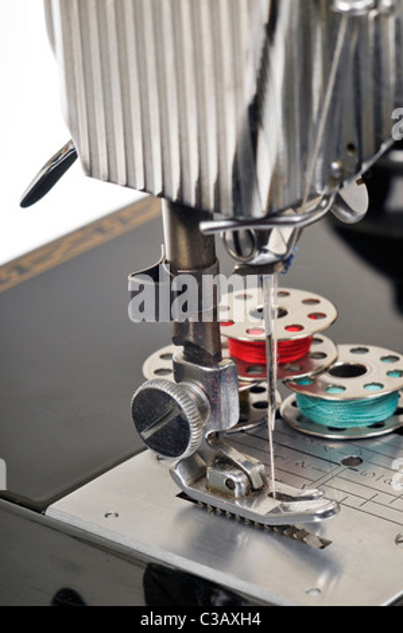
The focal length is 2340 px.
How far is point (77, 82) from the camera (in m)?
0.318
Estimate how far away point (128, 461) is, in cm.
35.7
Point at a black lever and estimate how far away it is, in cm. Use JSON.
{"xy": [50, 174], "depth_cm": 33.5}
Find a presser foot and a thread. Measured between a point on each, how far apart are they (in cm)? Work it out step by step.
Presser foot: at (248, 497), depth ≈ 33.9 cm
Thread: at (259, 350), depth ≈ 36.5 cm
Offset across the image ≈ 2.1 cm
Depth offset = 36.5 - 33.9 = 2.6 cm
Distance = sqrt(offset across the image^2 + depth offset^2) = sqrt(2.1^2 + 2.6^2) = 3.3 cm
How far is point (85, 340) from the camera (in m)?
0.396
